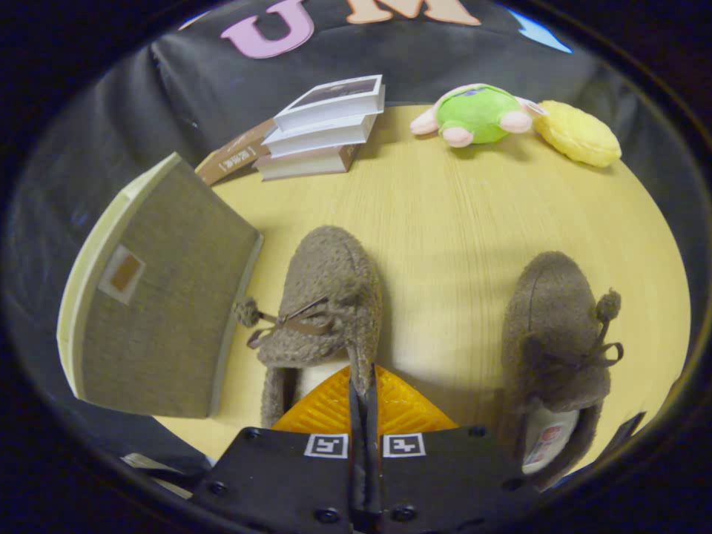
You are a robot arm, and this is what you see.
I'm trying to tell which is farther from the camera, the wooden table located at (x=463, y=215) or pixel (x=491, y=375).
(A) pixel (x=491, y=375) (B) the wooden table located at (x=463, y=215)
B
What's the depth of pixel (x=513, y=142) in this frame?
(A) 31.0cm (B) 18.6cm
A
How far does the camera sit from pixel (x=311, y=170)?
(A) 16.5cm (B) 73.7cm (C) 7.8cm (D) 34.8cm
D
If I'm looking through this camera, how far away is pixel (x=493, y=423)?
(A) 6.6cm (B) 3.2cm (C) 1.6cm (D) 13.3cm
D
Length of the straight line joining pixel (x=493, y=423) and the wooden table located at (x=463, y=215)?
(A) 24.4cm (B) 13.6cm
A
